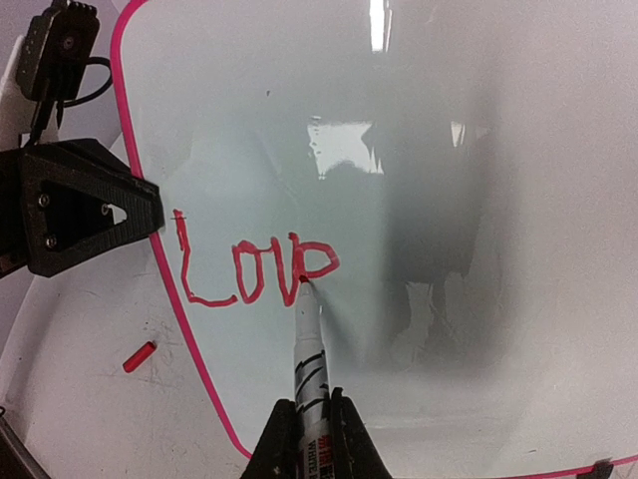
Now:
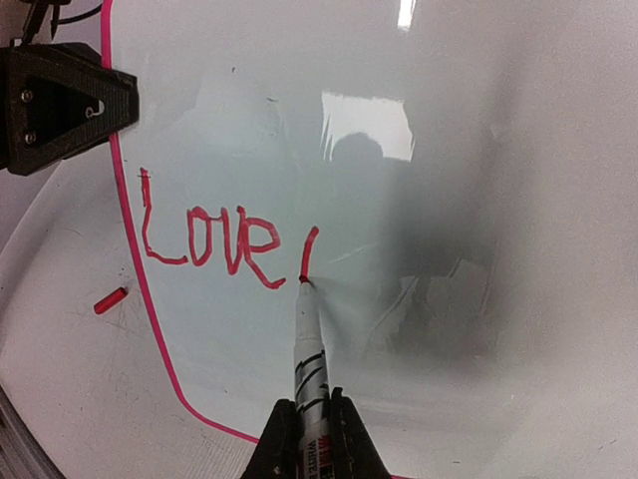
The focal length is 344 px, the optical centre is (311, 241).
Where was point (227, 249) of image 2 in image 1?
[282, 280]
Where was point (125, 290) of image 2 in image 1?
[153, 344]
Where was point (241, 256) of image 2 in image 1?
[297, 285]
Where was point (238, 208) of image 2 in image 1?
[290, 234]
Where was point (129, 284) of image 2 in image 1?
[156, 338]
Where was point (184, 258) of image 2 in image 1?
[233, 298]
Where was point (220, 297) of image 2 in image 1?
[277, 332]
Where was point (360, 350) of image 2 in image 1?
[431, 357]
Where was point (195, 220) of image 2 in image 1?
[242, 255]
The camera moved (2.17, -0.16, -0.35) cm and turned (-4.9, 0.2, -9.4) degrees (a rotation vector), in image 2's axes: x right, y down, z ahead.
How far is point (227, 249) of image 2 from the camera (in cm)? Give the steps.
In image 1: (282, 280)
Lens distortion: small
With the camera's turn undone = (282, 280) rotated by (4.9, -0.2, 9.4) degrees = (277, 245)
Parallax in x = 277 - 227 = 50 px
Pixels from centre = 277 - 311 = -34 px
Depth = (focal length * move right - pixels from centre * move ahead) / parallax = (344 * 2.17 - (-34) * (-0.35)) / 50 = (746.48 - 11.9) / 50 = 734.58 / 50 = 14.7 cm
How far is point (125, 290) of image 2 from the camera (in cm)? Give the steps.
In image 1: (153, 344)
Lens distortion: too large to triangulate
Estimated depth ≈ 32.8 cm
